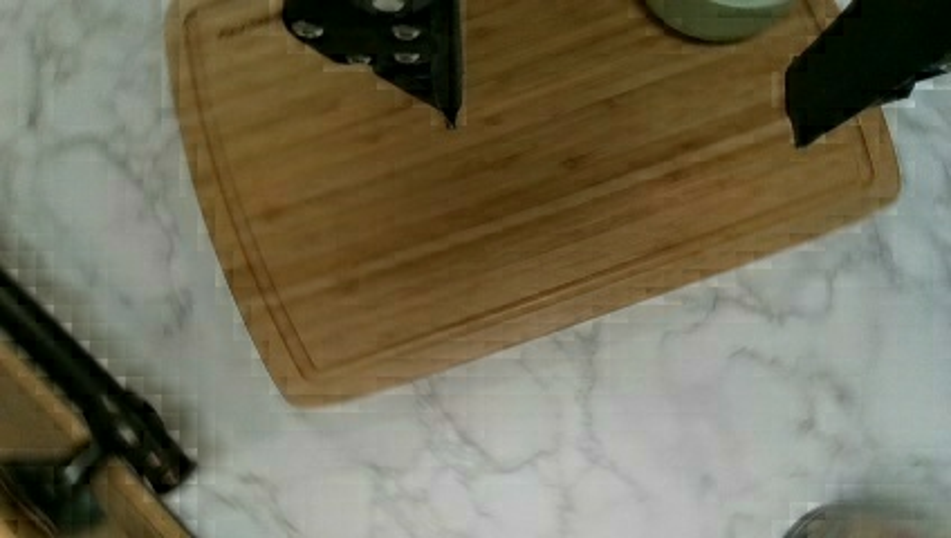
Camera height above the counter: 17.2 in
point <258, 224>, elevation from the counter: 0.8 in
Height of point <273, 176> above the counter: 0.8 in
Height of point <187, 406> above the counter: 0.0 in
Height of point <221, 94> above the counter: 0.7 in
